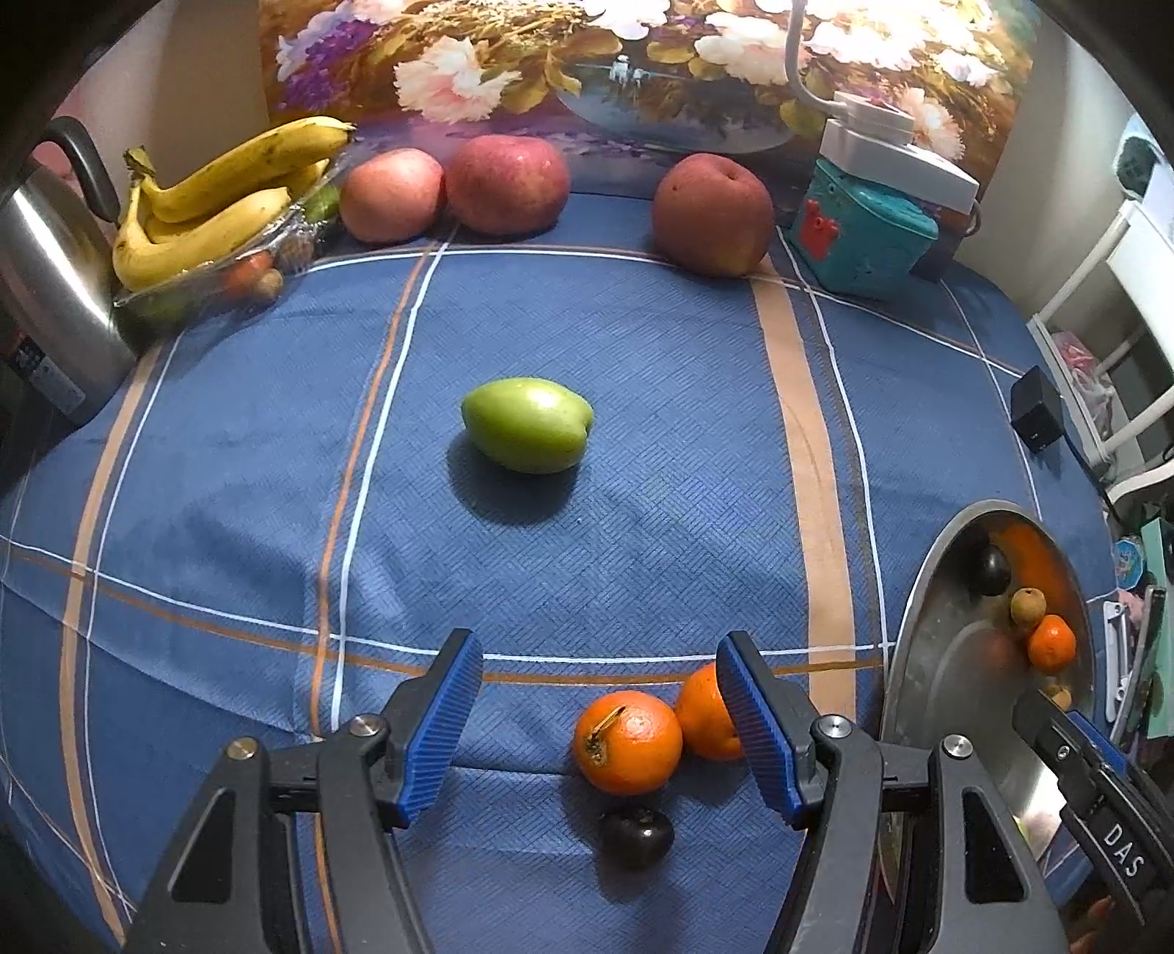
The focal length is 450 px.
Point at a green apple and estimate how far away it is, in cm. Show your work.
Location: (532, 425)
Endpoints: (465, 425), (591, 425)
Apparent size = 591 - 465 = 126 px
Physical size ≈ 4.8 cm
Distance from the camera = focal length * physical size / apparent size = 450 * 4.8 / 126 = 17.1 cm
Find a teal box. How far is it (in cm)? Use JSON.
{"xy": [862, 233], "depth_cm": 20.3}
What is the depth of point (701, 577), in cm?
17.1
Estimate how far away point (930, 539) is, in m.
0.189
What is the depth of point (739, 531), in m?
0.179
